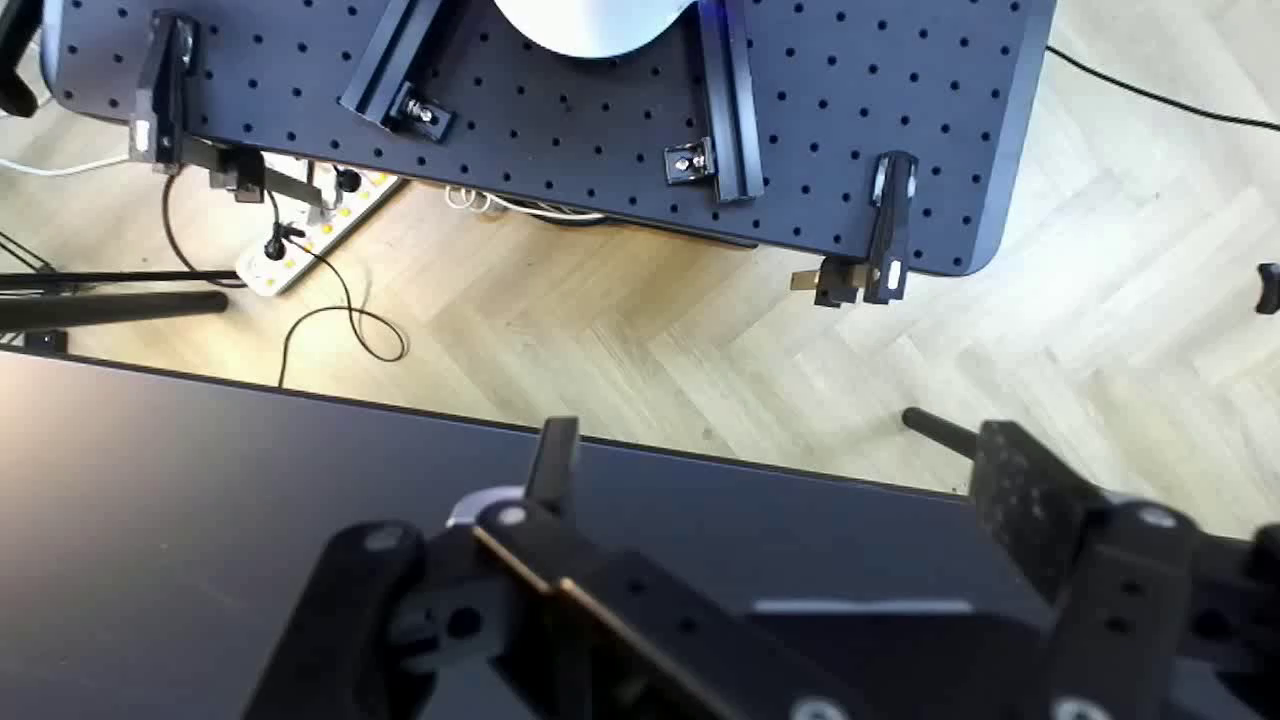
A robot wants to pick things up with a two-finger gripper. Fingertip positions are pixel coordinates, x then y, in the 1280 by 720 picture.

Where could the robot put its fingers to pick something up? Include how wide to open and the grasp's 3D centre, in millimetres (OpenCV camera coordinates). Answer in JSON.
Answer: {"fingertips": [[864, 225], [916, 231]], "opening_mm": 39, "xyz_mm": [182, -100, 541]}

